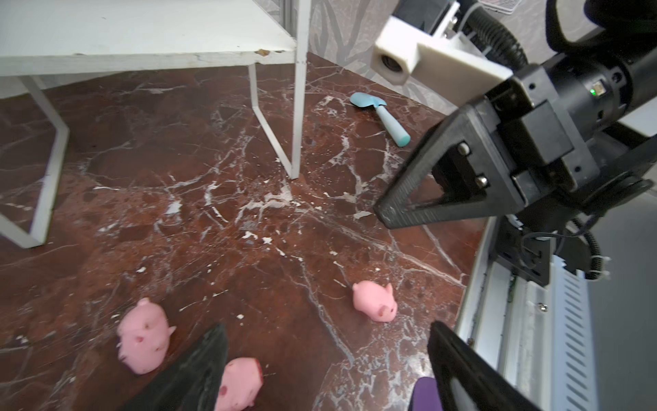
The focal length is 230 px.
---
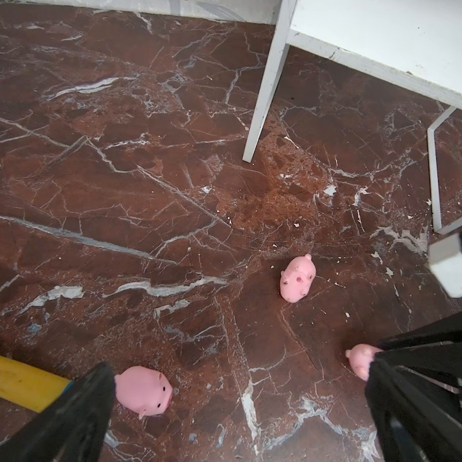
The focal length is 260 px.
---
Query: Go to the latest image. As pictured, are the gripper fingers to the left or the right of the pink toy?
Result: right
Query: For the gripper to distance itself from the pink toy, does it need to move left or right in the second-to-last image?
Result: right
